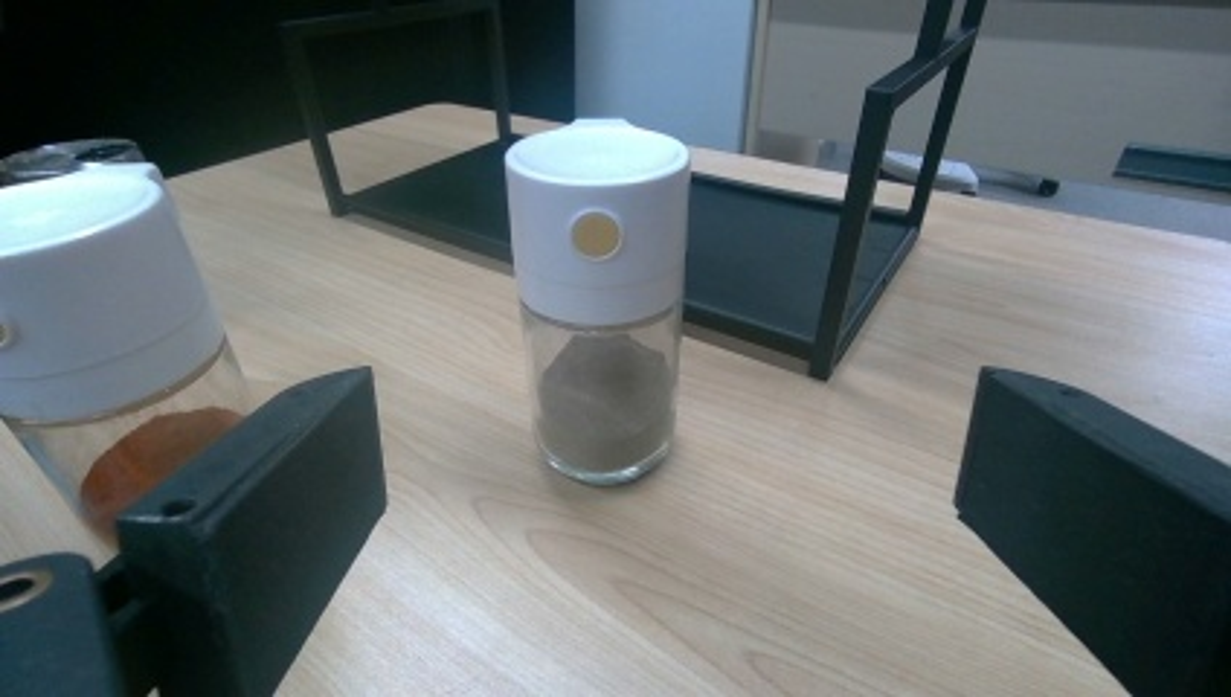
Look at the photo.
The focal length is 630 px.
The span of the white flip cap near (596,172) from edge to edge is 60 millimeters.
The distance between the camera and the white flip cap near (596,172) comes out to 205 millimeters.
